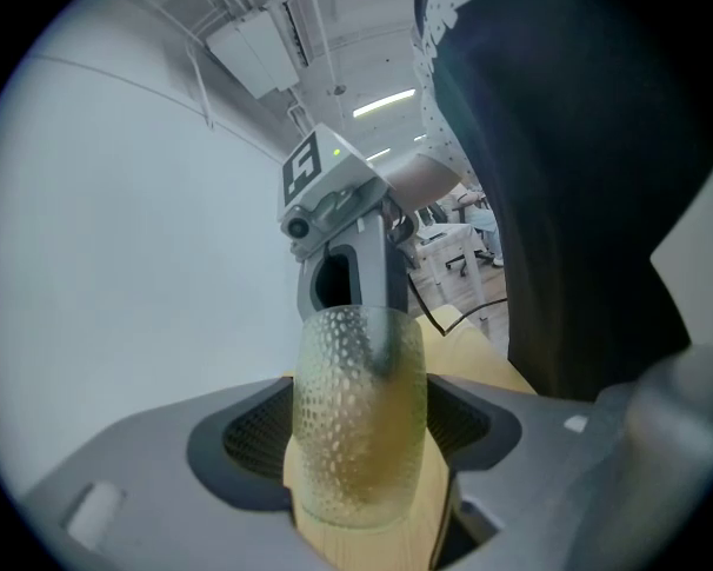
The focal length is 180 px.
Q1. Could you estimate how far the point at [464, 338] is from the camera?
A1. 33.7 cm.

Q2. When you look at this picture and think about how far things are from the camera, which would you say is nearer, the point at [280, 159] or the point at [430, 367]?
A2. The point at [430, 367].

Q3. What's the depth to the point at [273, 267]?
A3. 84.0 cm.

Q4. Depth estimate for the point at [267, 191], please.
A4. 111.9 cm.

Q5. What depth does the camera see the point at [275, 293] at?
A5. 77.1 cm.

